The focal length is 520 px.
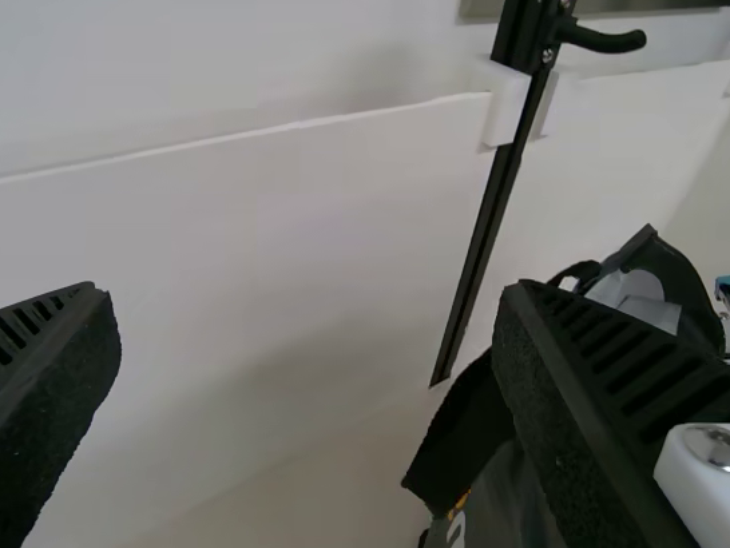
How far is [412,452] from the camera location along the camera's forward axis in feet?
2.068

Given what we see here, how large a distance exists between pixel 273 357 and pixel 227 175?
0.198m

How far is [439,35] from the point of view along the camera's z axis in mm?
569

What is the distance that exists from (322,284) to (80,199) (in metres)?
0.216

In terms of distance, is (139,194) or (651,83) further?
(651,83)

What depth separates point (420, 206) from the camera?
1.558 feet

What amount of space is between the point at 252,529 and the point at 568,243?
51.8cm

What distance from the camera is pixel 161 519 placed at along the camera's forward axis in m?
0.518

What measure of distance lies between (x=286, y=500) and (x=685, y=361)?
1.801 feet

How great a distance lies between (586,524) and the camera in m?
0.077

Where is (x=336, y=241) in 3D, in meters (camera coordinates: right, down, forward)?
(-0.024, -0.028, 0.435)

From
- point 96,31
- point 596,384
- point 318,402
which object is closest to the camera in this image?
point 596,384

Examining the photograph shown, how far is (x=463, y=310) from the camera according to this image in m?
0.636

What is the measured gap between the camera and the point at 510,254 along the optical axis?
0.624 metres

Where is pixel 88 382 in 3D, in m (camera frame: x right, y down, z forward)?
(-0.054, 0.021, 0.099)

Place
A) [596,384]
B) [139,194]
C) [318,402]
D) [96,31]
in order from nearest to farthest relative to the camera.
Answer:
1. [596,384]
2. [139,194]
3. [96,31]
4. [318,402]

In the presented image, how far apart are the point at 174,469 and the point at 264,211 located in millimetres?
276

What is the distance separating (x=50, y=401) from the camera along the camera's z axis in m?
0.086

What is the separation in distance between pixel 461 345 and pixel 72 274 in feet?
1.620

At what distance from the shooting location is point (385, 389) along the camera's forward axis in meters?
0.640

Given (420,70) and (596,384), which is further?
(420,70)

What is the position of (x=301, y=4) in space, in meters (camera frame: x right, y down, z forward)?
(-0.058, -0.245, 0.459)

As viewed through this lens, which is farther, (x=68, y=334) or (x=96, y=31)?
(x=96, y=31)
